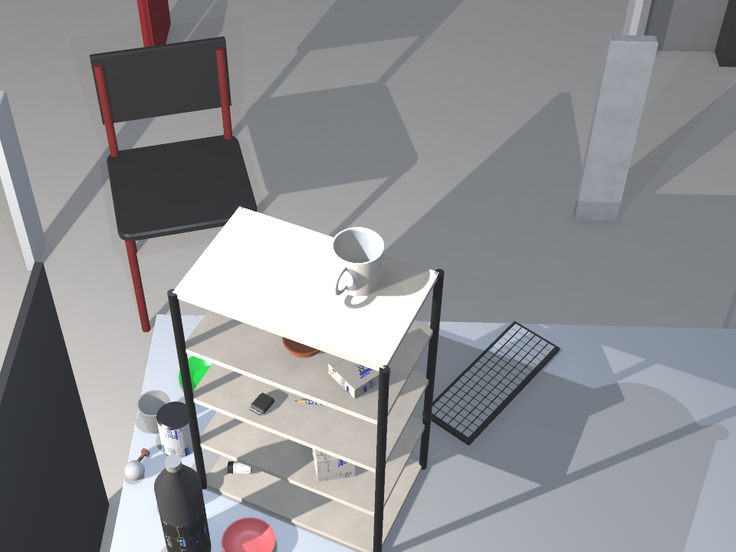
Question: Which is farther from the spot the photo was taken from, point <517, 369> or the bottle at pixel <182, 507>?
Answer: Point <517, 369>.

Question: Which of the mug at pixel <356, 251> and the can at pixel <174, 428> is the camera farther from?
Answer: The can.

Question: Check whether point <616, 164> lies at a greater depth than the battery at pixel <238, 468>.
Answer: Yes.

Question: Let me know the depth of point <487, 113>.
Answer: 4.72m.

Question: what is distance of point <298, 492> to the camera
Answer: 2.42m.

